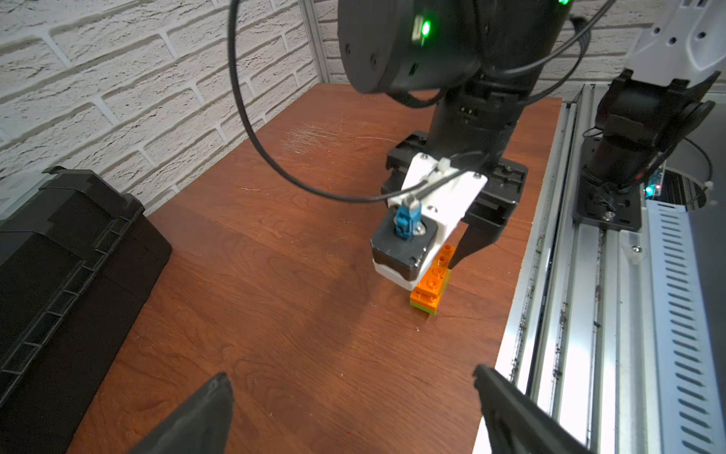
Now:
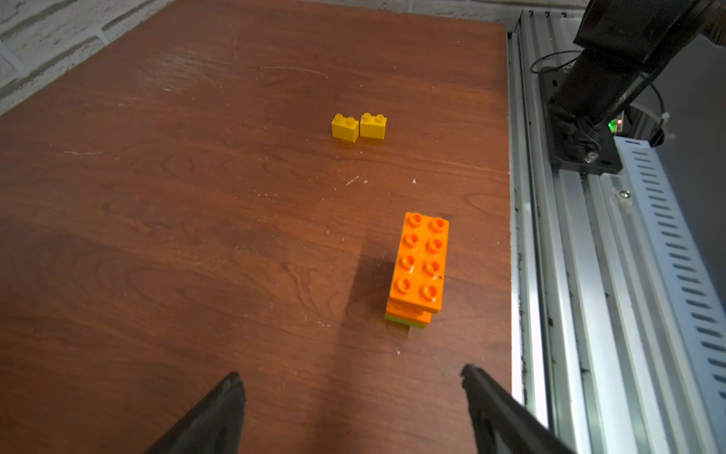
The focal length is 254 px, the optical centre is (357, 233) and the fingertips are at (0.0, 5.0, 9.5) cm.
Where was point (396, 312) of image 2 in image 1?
[416, 298]
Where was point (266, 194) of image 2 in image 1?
[349, 222]
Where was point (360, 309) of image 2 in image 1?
[397, 300]
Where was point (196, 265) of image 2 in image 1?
[304, 259]
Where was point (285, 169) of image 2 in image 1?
[363, 207]
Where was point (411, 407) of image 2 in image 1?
[420, 363]
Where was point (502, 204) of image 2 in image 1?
[519, 246]
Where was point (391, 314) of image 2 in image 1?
[413, 300]
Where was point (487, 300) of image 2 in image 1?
[490, 310]
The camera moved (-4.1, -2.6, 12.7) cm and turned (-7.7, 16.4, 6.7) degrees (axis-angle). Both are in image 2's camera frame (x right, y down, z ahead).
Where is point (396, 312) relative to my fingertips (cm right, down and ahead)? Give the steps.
Match in image 1: (416, 298)
Lens distortion: small
Corrected for the turn = (416, 298) rotated by (7.7, -16.4, -6.7) degrees = (347, 258)
Disparity in y = 258 - 312 = -54 px
Pixels from centre = 258 - 233 = 25 px
Depth = (focal length × move down - pixels from centre × move ahead) / disparity = (254 × (-2.6) - 25 × 12.7) / (-54) = (-660.4 - 317.5) / (-54) = -977.9 / (-54) = 18.1 cm
Right of the camera ≈ 2.8 cm
Down from the camera ≈ 5.2 cm
From the fingertips = (right, down, depth) - fingertips = (2.8, 5.2, 18.1) - (0.0, 5.0, 9.5) = (2.8, 0.2, 8.6) cm
Between the fingers? no
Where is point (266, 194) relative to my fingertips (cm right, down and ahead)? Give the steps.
Match in image 1: (349, 222)
Lens distortion: small
Corrected for the turn = (349, 222) rotated by (7.7, -16.4, -6.7) degrees = (269, 191)
Disparity in x = 269 - 266 = 3 px, too small to triangulate
Estimated depth ≈ 28.4 cm
Right of the camera ≈ -10.1 cm
Down from the camera ≈ -4.2 cm
From the fingertips = (right, down, depth) - fingertips = (-10.1, -4.2, 28.4) - (0.0, 5.0, 9.5) = (-10.1, -9.2, 18.9) cm
Between the fingers? no
